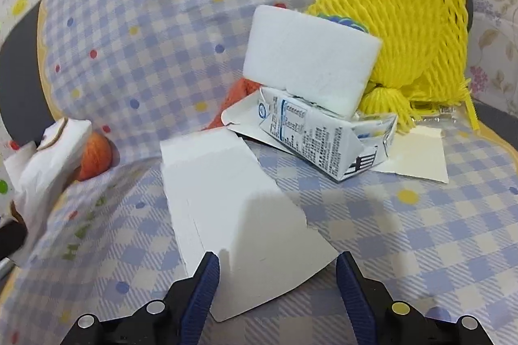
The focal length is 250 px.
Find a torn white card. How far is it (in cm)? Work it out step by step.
Location: (232, 196)
Opposite edges: (177, 245), (278, 186)
Size in pixels = sqrt((278 - 177)^2 + (245 - 186)^2) = 117 px
Actual size: about 7.7 cm
Depth = focal length * actual size / size in pixels = 250 * 7.7 / 117 = 16.5 cm
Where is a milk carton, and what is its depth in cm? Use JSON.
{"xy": [321, 135], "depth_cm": 15.8}
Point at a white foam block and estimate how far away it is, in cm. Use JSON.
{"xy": [305, 57], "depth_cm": 16.8}
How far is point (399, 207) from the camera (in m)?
0.149
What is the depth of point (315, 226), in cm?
14.6
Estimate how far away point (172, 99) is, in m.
0.287
